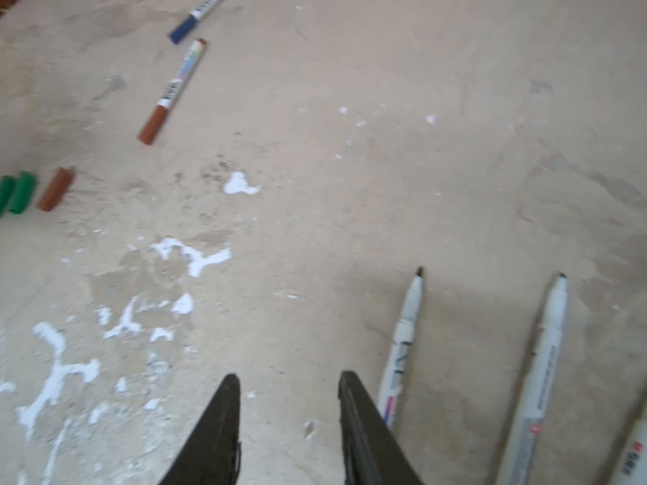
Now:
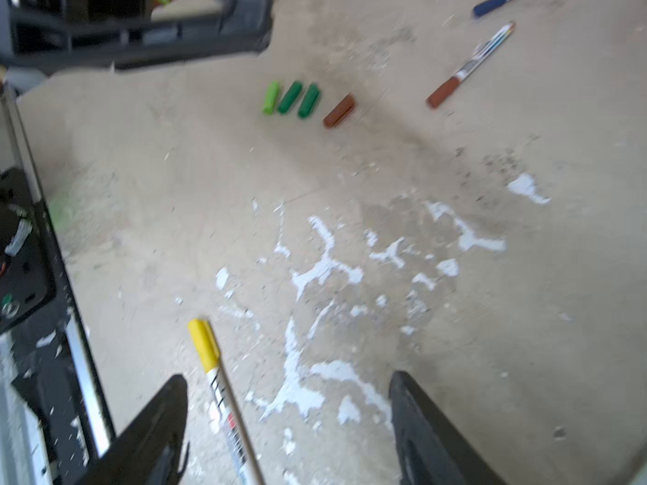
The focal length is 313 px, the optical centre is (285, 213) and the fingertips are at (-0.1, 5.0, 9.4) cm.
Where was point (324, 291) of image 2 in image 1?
[58, 411]
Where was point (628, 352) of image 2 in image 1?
[346, 301]
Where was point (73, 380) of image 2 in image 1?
out of view
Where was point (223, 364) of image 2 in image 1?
out of view
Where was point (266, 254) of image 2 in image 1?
out of view
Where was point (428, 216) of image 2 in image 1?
[158, 258]
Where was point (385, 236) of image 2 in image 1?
[118, 305]
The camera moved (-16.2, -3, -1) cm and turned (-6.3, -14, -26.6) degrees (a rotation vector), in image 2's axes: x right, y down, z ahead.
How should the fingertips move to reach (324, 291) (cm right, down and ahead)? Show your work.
In image 1: (58, 411)
Lens distortion: small
Without the rotation = (58, 411) rotated by (6.3, 14, 26.6) degrees = (120, 260)
Parallax in x = 120 - 324 = -204 px
Pixels from centre = 120 - 285 = -165 px
Depth = (focal length * move right - pixels from centre * move ahead) / parallax = (313 * (-16.2) - (-165) * (-1)) / (-204) = (-5070.6 - 165) / (-204) = -5235.6 / (-204) = 25.7 cm
Right of the camera: about 3.2 cm
Down from the camera: about 6.0 cm
Offset = (right, down, depth) - fingertips = (3.2, 6.0, 25.7) - (-0.1, 5.0, 9.4) = (3.3, 1.0, 16.3) cm
Between the fingers? no
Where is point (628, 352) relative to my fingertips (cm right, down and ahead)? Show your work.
In image 1: (346, 301)
Lens distortion: small
Without the rotation = (346, 301) rotated by (6.3, 14, 26.6) degrees = (384, 306)
Parallax in x = 384 - 628 = -244 px
Pixels from centre = 384 - 285 = 99 px
Depth = (focal length * move right - pixels from centre * move ahead) / parallax = (313 * (-16.2) - 99 * (-1)) / (-244) = (-5070.6 - (-99)) / (-244) = -4971.6 / (-244) = 20.4 cm
Right of the camera: about 22.5 cm
Down from the camera: about 8.5 cm
Offset = (right, down, depth) - fingertips = (22.5, 8.5, 20.4) - (-0.1, 5.0, 9.4) = (22.6, 3.5, 11.0) cm
Between the fingers? no
